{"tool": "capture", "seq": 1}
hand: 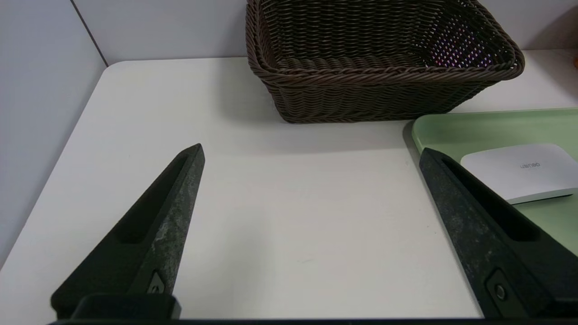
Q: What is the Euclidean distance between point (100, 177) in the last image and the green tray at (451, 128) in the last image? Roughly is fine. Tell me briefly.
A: Straight line: 43 cm.
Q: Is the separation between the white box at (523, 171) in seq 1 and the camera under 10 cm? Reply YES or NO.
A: NO.
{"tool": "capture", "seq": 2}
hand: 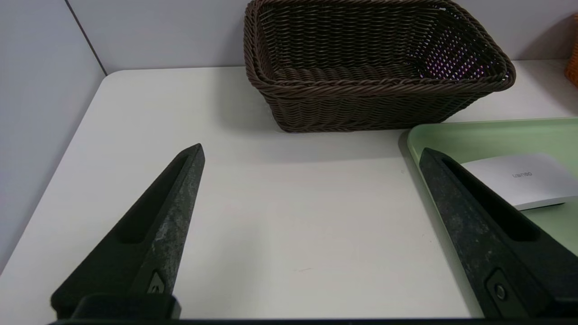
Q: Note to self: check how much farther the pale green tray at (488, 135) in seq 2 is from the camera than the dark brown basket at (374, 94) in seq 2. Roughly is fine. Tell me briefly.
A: About 9 cm.
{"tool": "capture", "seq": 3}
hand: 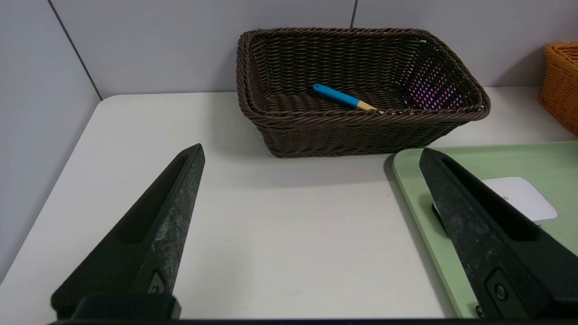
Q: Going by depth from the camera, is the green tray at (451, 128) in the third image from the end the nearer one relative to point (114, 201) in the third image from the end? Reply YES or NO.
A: NO.
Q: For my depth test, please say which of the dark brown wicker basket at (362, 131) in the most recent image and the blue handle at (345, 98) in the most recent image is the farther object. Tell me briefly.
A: The blue handle.
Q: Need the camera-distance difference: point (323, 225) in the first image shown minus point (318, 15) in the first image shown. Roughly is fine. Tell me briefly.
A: -12 cm, approximately.
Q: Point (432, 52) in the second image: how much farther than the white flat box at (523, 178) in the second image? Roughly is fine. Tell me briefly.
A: Roughly 13 cm.
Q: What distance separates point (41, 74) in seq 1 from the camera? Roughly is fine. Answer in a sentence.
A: That's 33 cm.
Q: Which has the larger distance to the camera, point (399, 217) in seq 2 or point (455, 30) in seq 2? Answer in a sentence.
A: Point (455, 30) in seq 2 lies farther out.
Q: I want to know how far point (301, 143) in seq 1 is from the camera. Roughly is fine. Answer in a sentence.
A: I'd say 36 cm.
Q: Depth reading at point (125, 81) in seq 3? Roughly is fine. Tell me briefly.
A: Close to 47 cm.
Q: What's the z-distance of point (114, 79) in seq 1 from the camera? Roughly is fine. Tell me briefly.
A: Roughly 43 cm from the viewpoint.
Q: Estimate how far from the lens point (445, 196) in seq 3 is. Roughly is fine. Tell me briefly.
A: Estimated at 10 cm.
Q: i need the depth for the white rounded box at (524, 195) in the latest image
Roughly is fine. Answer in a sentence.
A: The depth is 33 cm.
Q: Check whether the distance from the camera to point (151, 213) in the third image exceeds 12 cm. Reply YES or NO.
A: NO.
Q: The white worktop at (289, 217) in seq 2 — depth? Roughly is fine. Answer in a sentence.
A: The white worktop at (289, 217) in seq 2 sits about 31 cm away.
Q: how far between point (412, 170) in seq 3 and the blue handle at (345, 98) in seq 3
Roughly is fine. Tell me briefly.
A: Roughly 15 cm in a straight line.
